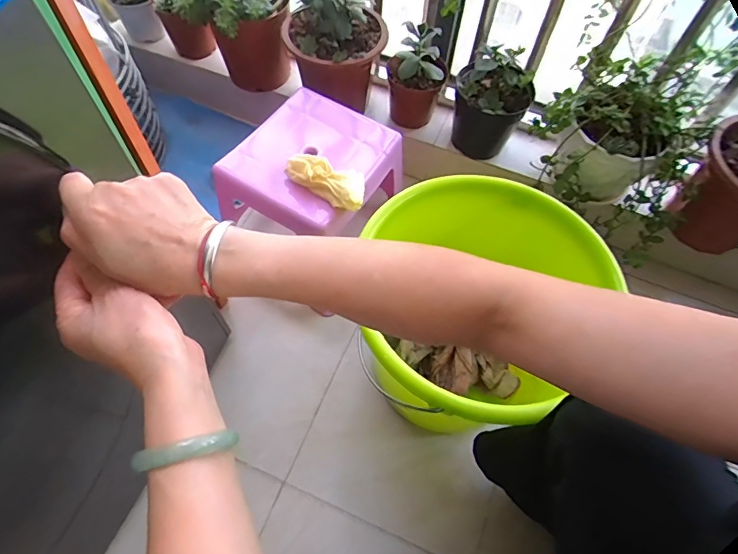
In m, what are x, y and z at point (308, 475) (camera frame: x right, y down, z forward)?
(-0.094, 0.305, 0.697)

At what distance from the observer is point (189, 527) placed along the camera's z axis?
10.37 inches

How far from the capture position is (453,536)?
66.4cm

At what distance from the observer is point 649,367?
262 millimetres

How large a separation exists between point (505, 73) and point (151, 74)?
72.9cm

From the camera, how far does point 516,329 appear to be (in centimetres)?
31.9

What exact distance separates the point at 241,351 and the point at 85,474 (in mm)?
271

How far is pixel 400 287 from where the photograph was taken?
0.329 meters

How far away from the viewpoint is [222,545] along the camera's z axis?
0.881 ft

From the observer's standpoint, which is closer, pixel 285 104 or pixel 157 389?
pixel 157 389

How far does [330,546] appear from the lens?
65.2cm

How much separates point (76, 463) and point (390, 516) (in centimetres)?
45.1

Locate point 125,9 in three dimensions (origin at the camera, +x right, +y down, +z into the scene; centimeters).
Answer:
(-52.4, -57.4, 97.1)

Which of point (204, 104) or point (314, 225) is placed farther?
point (204, 104)

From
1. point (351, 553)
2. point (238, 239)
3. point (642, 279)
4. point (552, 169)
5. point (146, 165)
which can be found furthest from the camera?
point (642, 279)

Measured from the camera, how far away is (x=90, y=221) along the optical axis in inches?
11.80

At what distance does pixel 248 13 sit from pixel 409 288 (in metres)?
0.700

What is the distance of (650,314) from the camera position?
0.898 feet

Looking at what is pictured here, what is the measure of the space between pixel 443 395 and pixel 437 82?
0.614 metres

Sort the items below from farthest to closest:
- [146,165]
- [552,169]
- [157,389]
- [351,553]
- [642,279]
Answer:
1. [642,279]
2. [552,169]
3. [351,553]
4. [146,165]
5. [157,389]

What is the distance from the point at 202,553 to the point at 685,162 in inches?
35.07

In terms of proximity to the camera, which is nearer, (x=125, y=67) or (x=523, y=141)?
(x=125, y=67)

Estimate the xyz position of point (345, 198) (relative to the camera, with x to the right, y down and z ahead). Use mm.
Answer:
(-34, -112, 645)
